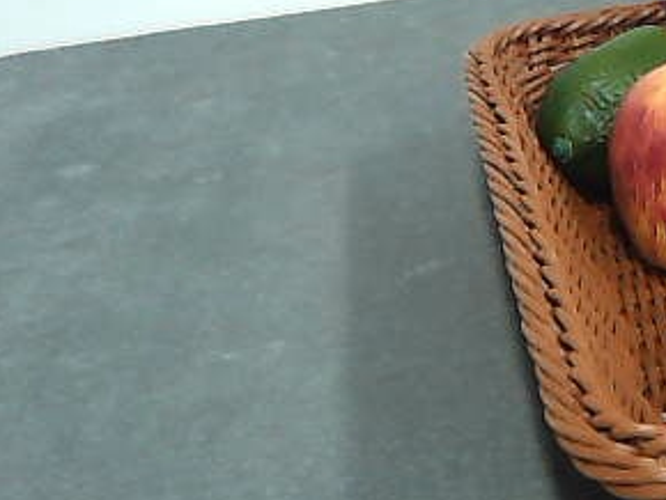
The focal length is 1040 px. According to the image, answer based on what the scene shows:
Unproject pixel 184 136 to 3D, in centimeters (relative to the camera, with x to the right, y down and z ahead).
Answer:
(-7.6, -5.9, 56.6)

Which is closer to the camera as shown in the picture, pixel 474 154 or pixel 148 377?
pixel 148 377

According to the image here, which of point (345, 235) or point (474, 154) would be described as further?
point (474, 154)

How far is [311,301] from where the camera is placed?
1.312 feet

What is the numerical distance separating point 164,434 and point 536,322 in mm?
143

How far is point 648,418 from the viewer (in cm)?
28.4

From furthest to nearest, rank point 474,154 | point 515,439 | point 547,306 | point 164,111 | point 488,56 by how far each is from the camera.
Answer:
point 164,111
point 474,154
point 488,56
point 515,439
point 547,306

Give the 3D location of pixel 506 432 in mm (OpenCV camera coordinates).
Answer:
(52, 56, 313)

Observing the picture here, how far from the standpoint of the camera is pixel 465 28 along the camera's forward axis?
0.647 metres

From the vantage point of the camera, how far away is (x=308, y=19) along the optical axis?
0.712 m

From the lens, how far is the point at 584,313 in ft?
0.877

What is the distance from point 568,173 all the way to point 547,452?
0.411ft

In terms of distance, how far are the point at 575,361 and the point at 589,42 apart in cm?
23.5

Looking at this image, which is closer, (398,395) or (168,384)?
(398,395)

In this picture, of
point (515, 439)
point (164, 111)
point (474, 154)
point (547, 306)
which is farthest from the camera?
point (164, 111)

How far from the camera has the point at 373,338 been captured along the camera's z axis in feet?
1.215

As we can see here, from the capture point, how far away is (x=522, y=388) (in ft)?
1.079

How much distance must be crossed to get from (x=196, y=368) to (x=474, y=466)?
0.384 feet

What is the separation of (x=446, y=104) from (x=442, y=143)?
0.153 feet

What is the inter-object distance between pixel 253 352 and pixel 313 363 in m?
0.025

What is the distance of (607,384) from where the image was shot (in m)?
0.237

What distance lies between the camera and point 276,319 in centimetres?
39.3

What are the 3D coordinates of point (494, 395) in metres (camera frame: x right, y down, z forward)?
(0.051, 0.047, 0.329)
